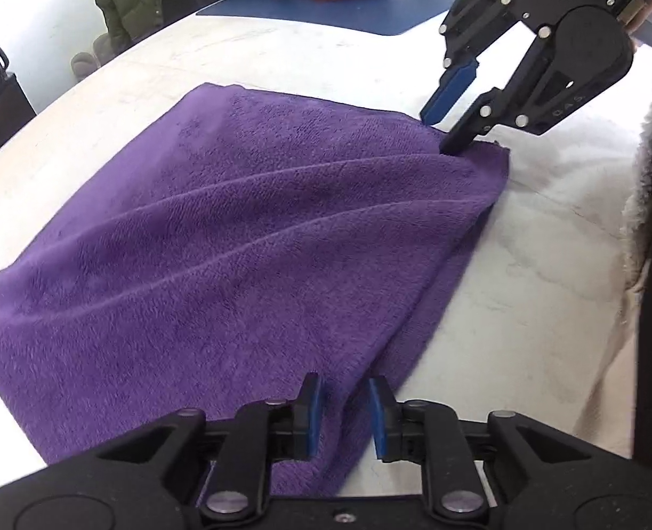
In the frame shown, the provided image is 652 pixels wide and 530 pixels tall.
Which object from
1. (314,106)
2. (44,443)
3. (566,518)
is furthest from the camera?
(314,106)

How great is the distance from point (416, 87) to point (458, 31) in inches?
3.04

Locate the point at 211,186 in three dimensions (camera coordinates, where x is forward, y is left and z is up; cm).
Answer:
(24.5, 7.3, 5.0)

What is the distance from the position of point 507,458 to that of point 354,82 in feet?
1.046

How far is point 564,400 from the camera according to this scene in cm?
14.9

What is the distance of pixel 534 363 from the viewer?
0.531 feet

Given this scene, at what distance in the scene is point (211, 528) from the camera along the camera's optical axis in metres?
0.052

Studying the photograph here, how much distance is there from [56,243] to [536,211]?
327 millimetres

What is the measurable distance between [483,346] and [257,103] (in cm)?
25.5

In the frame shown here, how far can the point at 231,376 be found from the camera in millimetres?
173

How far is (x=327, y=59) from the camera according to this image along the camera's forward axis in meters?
0.359

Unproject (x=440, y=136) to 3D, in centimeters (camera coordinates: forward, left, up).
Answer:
(25.8, -7.7, 9.0)

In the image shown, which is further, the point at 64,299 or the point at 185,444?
the point at 64,299

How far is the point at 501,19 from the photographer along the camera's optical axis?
19.8 cm

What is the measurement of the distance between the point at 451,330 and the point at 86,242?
23.7 centimetres

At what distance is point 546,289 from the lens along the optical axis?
183mm

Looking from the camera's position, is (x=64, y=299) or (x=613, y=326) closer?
(x=613, y=326)

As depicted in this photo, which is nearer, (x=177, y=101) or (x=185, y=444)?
(x=185, y=444)

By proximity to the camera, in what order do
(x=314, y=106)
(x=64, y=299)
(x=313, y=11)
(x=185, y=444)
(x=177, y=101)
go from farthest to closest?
(x=313, y=11), (x=177, y=101), (x=314, y=106), (x=64, y=299), (x=185, y=444)

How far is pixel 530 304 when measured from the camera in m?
0.180

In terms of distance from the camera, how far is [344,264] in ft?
0.660

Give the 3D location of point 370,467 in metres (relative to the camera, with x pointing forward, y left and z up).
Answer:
(0.147, -0.017, -0.082)

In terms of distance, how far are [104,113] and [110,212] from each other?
0.206 meters
